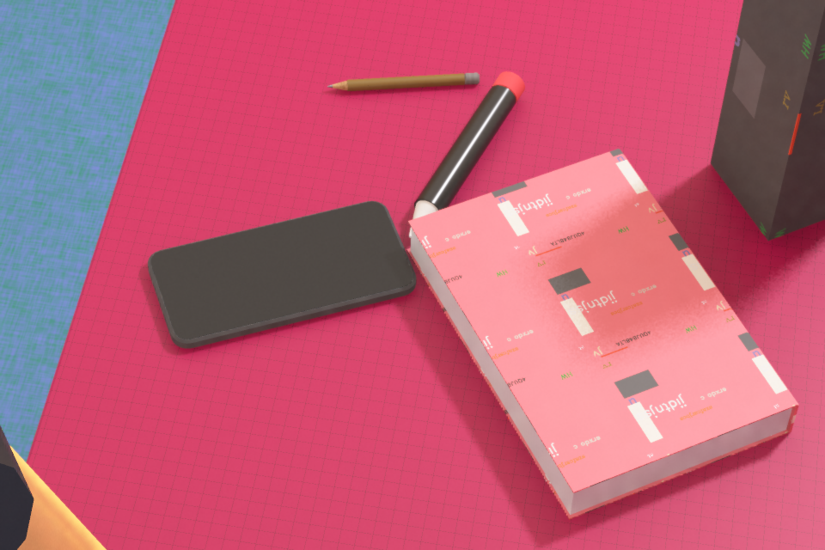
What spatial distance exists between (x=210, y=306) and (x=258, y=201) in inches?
3.63

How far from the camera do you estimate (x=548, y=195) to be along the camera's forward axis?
4.566 feet

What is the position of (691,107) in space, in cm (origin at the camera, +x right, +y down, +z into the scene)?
(17.9, -10.7, 147.9)

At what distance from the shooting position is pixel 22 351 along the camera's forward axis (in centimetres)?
219.2

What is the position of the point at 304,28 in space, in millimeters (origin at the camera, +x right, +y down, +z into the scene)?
(-71, -162, 1511)

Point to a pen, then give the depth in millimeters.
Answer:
[407,82], 1476 millimeters

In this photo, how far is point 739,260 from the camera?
1.40 metres

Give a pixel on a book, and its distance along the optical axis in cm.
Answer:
(599,332), 132.8 cm

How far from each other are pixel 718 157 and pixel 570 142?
0.09 metres

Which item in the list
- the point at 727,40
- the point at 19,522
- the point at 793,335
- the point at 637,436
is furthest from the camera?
the point at 727,40

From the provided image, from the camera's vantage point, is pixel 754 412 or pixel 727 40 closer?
pixel 754 412

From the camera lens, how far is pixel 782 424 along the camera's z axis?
1316 mm

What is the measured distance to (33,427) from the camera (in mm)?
2138

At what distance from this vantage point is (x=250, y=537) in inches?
49.88

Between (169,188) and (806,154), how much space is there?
38.8cm

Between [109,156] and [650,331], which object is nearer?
[650,331]

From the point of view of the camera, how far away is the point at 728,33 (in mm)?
1522

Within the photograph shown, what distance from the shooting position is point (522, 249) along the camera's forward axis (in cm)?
136.5

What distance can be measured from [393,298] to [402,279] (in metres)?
0.01
